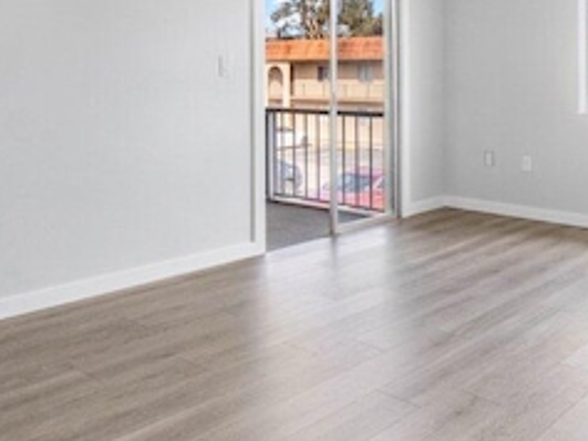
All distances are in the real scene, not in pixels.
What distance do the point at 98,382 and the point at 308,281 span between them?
1.54m

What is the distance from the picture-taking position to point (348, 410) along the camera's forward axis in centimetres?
263

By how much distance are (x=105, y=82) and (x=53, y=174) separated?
559mm

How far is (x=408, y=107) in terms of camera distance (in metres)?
5.82

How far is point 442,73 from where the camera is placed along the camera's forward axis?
6.15 m

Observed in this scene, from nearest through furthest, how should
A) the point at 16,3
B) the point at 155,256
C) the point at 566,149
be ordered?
1. the point at 16,3
2. the point at 155,256
3. the point at 566,149

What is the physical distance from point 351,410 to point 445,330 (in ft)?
2.96

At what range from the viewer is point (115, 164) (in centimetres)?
397

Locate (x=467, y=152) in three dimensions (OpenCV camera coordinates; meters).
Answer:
(1.54, -0.62, 6.15)

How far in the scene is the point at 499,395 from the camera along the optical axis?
106 inches

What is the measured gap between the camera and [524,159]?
5.73 metres

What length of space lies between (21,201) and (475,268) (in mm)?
2590

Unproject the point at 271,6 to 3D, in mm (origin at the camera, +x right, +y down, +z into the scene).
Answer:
(-154, -1562, 4964)

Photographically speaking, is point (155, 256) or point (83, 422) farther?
point (155, 256)

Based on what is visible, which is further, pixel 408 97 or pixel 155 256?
pixel 408 97

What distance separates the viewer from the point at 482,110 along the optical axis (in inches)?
234

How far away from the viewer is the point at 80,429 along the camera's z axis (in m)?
2.57

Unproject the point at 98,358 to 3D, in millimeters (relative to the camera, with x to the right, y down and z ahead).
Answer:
(-802, 543, 3164)

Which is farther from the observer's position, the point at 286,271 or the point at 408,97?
the point at 408,97

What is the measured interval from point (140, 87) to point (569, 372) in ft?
8.66

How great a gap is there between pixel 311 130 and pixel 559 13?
246 centimetres

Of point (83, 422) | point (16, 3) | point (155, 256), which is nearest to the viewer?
point (83, 422)

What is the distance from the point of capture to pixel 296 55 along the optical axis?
207 inches
